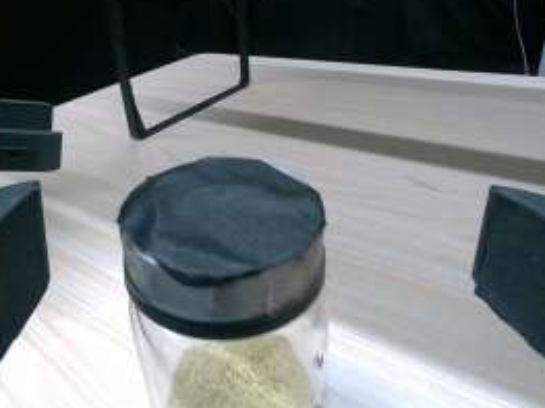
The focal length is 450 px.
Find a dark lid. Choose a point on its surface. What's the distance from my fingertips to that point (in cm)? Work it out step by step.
Where the fingertips would meet: pixel (251, 193), depth: about 11.2 cm
Dark lid: pixel (222, 218), depth: about 11.6 cm
Ahead = object depth - fingertip depth = 11.6 - 11.2 = 0.4 cm
Right of the fingertips: about -0.7 cm
Down from the fingertips: about 0.7 cm
Straight-line distance = sqrt(ahead^2 + right^2 + down^2) = sqrt(0.4^2 + (-0.7)^2 + 0.7^2) = 1.1 cm
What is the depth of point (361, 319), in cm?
21.8
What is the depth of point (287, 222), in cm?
11.3
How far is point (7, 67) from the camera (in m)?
1.228
